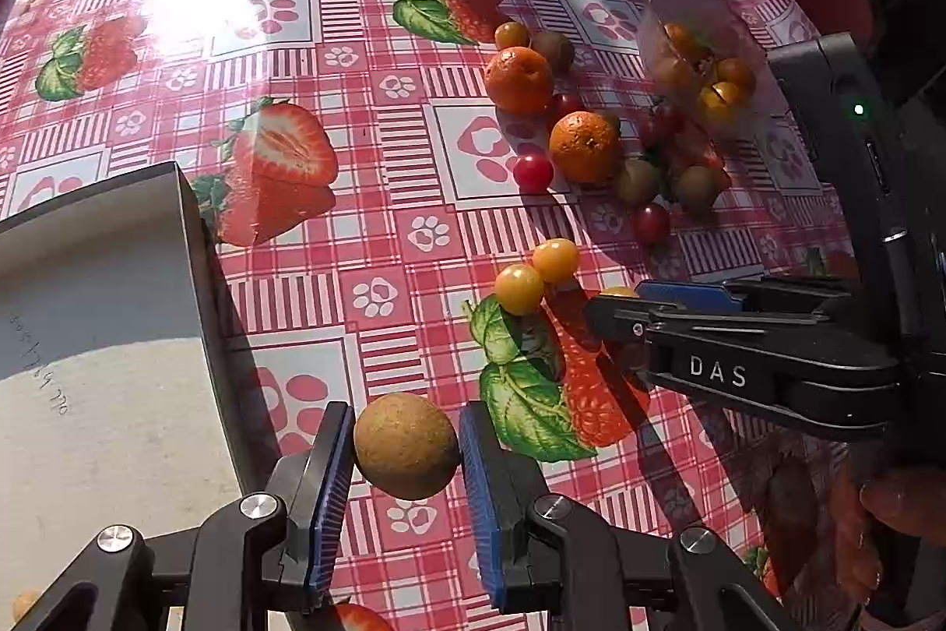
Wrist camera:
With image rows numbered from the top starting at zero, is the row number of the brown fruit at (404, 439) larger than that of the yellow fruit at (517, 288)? yes
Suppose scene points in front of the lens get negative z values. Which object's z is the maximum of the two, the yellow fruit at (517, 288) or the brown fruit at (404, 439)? the brown fruit
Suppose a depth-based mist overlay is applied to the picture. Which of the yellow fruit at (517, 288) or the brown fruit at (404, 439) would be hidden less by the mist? the brown fruit
